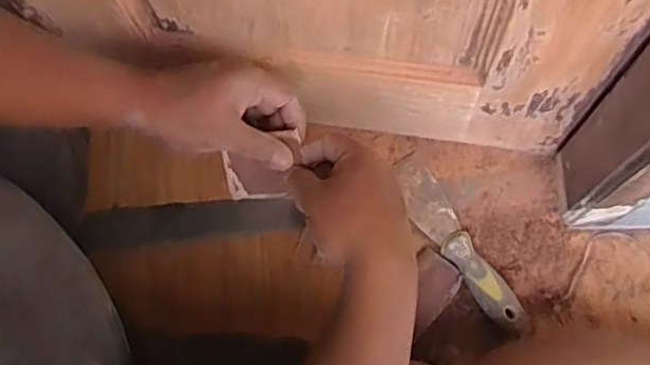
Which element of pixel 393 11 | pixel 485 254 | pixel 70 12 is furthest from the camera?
pixel 485 254

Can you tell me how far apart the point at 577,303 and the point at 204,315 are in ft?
1.181

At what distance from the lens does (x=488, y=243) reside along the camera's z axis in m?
0.634

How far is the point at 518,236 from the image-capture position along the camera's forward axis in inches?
24.99

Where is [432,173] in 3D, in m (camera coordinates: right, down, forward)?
(0.108, -0.010, 0.644)

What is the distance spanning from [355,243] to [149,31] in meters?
0.255

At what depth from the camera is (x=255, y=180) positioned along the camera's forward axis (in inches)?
21.05

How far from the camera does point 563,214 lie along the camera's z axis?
63.1 cm

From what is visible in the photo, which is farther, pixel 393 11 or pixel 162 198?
pixel 162 198

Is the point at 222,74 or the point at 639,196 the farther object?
the point at 639,196

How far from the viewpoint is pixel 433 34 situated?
0.486 metres

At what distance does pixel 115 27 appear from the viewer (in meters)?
0.537

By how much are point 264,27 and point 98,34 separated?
141 millimetres

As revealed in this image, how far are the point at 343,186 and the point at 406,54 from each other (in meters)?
0.128

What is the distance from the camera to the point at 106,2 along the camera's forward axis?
513mm

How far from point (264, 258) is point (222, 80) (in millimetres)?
232

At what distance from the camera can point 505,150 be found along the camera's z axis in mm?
649

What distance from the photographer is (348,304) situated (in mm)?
448

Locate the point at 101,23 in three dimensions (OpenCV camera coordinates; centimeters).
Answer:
(-18.3, -13.1, 53.6)

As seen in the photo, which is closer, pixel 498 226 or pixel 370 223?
pixel 370 223

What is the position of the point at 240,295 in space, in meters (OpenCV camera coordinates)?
(-0.083, 0.111, 0.643)

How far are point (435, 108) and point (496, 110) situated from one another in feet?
0.180

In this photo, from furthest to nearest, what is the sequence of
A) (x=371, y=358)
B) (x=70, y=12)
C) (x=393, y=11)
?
1. (x=70, y=12)
2. (x=393, y=11)
3. (x=371, y=358)
